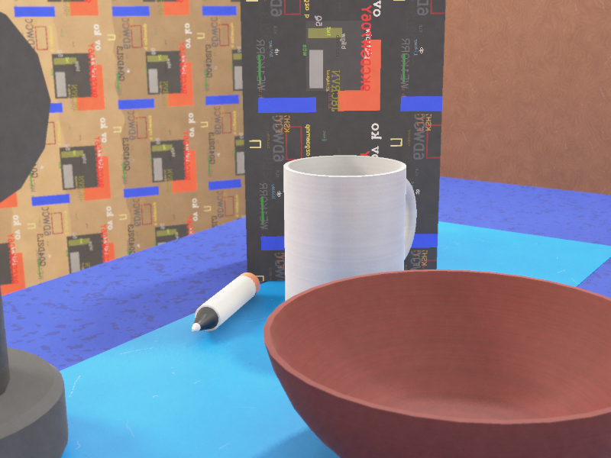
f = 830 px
Checking: how far is the surface at column 499, row 424 from my camera right now in millimeters? No need to be exact. 287 mm.
What distance separates the marker located at column 226, row 302 from the camera in millimeters? No need to be exact. 555 mm.
am i right that the surface at column 11, row 334 is further from camera than the surface at column 48, row 196 No.
Which is closer to where the photo was taken from, the surface at column 545, row 272 or the mug located at column 345, row 218? The mug located at column 345, row 218.
which one closer to camera, the surface at column 444, row 68 or the surface at column 374, row 70? The surface at column 374, row 70.
What is the distance between the camera and the surface at column 269, row 281 in millimeters? No need to be exact. 647 mm.
